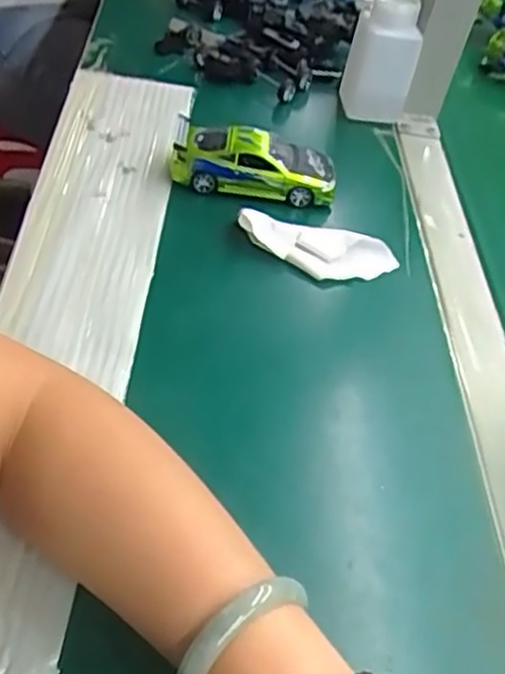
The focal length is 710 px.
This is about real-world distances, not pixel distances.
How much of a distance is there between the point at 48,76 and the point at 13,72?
0.069 meters

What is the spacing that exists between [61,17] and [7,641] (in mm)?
1019

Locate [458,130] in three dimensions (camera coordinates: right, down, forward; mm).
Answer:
(250, -250, 886)

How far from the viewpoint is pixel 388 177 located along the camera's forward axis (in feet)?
2.149

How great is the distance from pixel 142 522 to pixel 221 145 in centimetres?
36.5

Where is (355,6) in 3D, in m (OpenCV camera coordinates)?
(0.112, -0.357, 0.796)

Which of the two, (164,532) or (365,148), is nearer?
(164,532)

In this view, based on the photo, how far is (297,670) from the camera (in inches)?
9.82

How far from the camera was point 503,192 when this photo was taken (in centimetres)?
77.8

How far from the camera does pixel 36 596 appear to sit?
31.9cm

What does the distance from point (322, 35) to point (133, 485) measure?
60.0 cm

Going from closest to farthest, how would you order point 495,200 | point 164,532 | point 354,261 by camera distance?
point 164,532 < point 354,261 < point 495,200

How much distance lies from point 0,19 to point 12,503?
3.232ft

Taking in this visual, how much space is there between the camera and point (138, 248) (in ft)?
1.622

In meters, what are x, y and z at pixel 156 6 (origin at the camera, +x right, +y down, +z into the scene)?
(-0.105, -0.356, 0.787)

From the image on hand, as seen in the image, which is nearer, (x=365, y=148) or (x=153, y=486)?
(x=153, y=486)

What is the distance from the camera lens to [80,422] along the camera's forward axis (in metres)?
0.307

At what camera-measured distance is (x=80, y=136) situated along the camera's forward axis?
0.607 metres

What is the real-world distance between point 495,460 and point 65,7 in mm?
937

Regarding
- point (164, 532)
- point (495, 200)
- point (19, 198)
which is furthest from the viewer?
point (19, 198)

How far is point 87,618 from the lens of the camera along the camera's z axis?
1.010ft

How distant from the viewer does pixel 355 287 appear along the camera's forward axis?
0.512 meters

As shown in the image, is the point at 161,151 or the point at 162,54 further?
the point at 162,54
